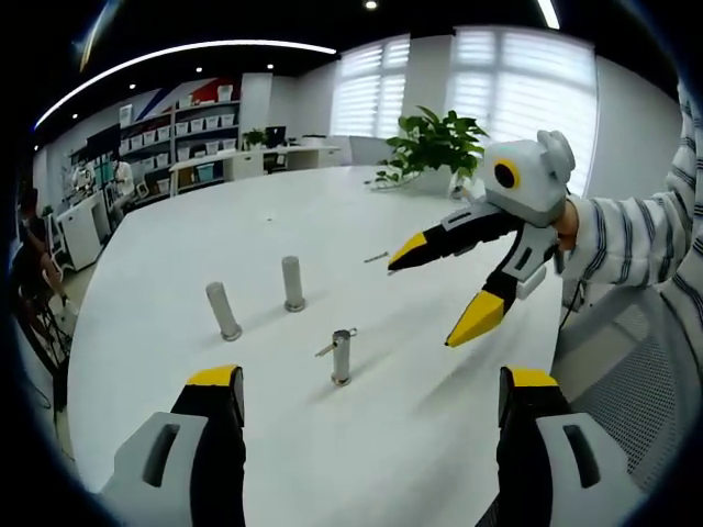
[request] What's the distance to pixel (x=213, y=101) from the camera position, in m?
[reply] About 2.913 m from the camera.
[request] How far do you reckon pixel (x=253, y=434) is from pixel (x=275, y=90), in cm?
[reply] The distance is about 595.6 cm.
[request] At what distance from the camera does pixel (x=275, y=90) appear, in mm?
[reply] It's about 3845 mm away.
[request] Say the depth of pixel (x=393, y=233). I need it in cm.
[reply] The depth is 49.1 cm.
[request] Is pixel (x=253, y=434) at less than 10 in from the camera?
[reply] Yes.
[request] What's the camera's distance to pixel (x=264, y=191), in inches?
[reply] Approximately 28.0 in.
